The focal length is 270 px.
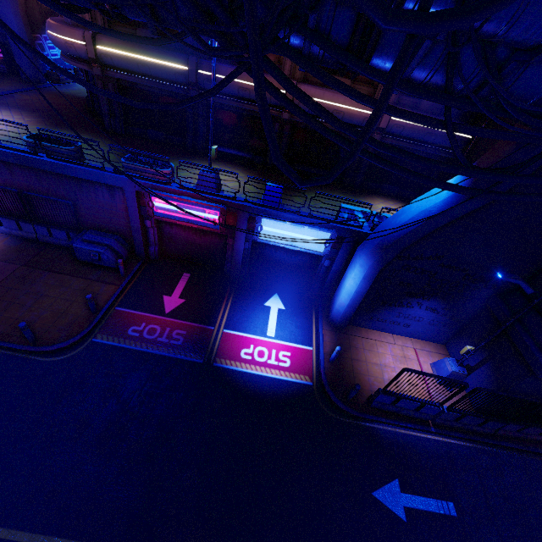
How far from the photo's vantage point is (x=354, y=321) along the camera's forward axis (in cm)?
1412

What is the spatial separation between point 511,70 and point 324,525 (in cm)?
1210

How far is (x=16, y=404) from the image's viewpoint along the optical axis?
30.0ft

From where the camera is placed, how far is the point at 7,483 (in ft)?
25.3

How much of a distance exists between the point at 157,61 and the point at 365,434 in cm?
1950

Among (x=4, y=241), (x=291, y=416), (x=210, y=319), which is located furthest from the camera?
(x=4, y=241)

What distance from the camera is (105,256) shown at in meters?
13.4

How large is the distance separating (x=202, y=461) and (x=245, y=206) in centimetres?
988

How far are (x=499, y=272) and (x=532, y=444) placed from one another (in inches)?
323

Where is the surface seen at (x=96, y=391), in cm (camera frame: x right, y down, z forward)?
(-636, 441, 990)

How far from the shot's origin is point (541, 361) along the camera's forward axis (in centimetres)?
945

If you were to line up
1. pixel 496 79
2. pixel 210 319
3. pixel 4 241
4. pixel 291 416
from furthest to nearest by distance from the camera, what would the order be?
pixel 4 241 > pixel 210 319 > pixel 291 416 > pixel 496 79

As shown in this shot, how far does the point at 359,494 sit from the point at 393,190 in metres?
15.8

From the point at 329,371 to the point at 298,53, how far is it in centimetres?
1124

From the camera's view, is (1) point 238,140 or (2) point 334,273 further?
(1) point 238,140

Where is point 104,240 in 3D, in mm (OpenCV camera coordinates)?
(-8323, -1546, 13555)

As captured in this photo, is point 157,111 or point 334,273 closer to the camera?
point 334,273

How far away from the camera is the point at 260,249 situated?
14.9 m

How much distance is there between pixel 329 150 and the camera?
16.5 m

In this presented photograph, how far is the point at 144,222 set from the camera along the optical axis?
551 inches

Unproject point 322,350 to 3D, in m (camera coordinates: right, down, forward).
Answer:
(2.43, 3.75, 12.83)

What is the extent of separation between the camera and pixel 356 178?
16.8 m

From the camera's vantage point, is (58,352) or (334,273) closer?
(58,352)
